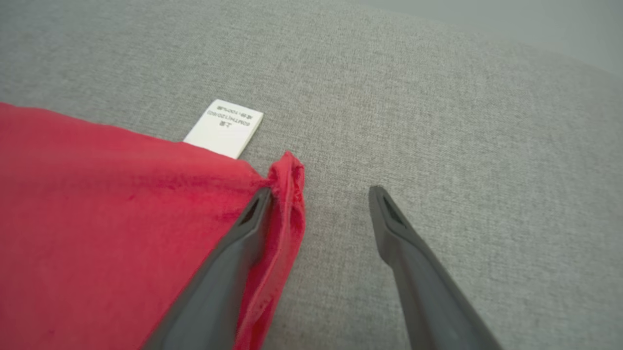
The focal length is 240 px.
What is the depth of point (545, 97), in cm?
16.1
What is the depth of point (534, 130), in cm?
14.4
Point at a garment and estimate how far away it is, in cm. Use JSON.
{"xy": [124, 201], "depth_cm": 9.6}
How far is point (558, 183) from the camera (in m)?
0.128
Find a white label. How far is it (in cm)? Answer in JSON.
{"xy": [224, 129], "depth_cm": 11.7}
